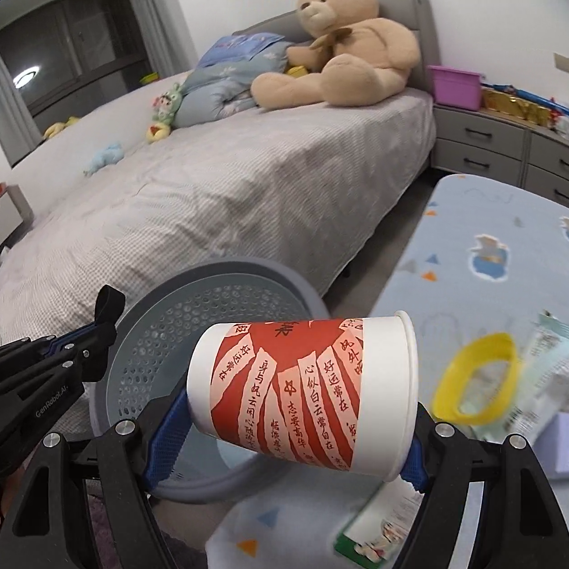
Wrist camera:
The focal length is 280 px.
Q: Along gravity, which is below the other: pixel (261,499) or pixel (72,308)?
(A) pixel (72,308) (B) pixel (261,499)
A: B
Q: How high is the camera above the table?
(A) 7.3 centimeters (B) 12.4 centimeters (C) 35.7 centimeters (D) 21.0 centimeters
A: D
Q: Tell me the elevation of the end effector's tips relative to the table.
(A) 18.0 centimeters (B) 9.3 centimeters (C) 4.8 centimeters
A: B
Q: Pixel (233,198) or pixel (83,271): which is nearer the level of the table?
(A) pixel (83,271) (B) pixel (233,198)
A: B
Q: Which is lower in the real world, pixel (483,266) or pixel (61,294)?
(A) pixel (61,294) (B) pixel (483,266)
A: B
